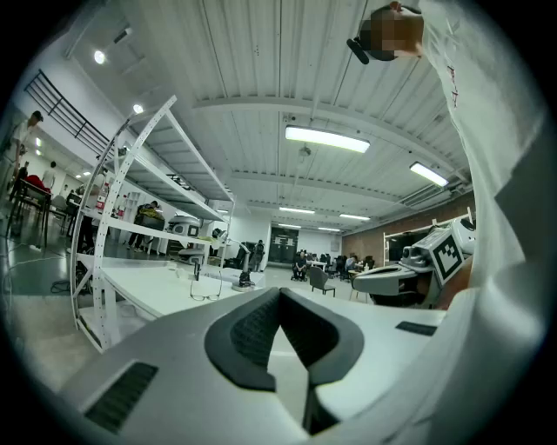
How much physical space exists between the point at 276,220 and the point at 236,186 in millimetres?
2010

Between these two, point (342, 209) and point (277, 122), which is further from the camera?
point (342, 209)

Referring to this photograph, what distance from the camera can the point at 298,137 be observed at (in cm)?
158.6

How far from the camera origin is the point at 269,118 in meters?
1.702

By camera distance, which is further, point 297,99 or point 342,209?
point 342,209

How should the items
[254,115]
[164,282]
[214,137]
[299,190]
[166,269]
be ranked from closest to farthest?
[164,282] < [166,269] < [254,115] < [214,137] < [299,190]

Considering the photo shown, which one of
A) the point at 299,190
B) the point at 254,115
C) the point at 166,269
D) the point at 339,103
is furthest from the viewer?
the point at 299,190

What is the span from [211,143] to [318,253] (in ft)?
16.815

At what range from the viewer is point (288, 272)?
18.061ft

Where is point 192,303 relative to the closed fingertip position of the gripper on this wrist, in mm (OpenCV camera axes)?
(-352, 287, 316)

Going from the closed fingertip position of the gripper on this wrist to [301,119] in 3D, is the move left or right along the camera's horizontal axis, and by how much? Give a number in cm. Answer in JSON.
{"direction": "right", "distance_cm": 34.6}

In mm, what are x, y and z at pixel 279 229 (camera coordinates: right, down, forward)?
(91, 395, 5322)

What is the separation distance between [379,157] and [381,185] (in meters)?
1.211

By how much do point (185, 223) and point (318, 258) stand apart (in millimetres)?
4918

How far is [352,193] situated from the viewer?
3.198 meters

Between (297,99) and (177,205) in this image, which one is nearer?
(297,99)

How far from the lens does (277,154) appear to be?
248.2 cm

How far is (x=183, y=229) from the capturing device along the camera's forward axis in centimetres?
135.9

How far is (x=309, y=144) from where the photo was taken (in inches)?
84.01

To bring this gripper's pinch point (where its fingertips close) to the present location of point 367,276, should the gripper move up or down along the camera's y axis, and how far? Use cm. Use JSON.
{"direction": "down", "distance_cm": 3.7}

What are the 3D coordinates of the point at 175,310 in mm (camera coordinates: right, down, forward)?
(-354, 315, 332)

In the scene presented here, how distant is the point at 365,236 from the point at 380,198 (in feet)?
7.704

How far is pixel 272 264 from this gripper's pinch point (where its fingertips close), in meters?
5.568

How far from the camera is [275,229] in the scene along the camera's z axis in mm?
5340

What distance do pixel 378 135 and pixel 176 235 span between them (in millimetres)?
2821

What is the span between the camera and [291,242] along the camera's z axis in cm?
524.1

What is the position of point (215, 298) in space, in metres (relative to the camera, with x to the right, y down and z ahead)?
(-0.296, 0.375, 0.539)
